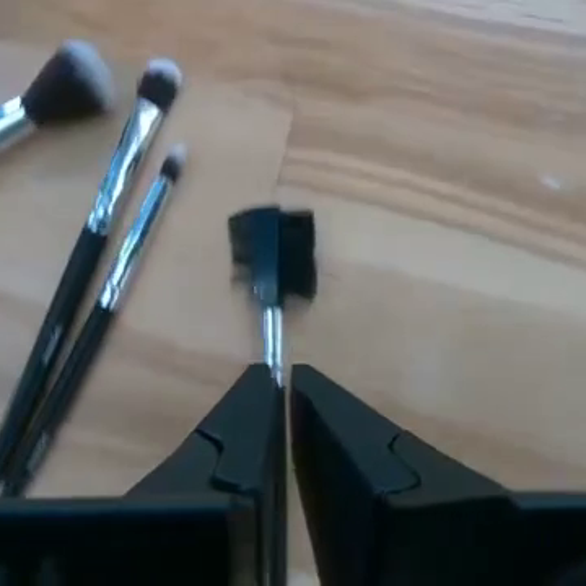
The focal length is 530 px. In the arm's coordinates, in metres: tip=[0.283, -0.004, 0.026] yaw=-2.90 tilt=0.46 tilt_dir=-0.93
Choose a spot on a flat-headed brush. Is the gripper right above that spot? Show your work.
Flat-headed brush: at (274, 279)
Going straight down, the gripper lands at: (303, 368)
Offset right in the picture ≈ -0.008 m
Offset up in the picture ≈ 0.025 m
Picture right, in the arm's axes = (cos(yaw), sin(yaw)) = (cos(-2.90), sin(-2.90)) = (-0.971, -0.239)
Picture up, in the arm's axes = (-sin(yaw), cos(yaw)) = (0.239, -0.971)
Move = offset right × picture right + offset up × picture up = -0.008 × (-0.971, -0.239) + 0.025 × (0.239, -0.971) = (0.014, -0.022) m
Target = tip + move = (0.283, -0.004) + (0.014, -0.022) = (0.297, -0.026) m
Length of the move = √(0.014² + (-0.022)²) = 0.026 m
Lined up (within 0.02 m)? 0.026 ≥ 0.02, so no
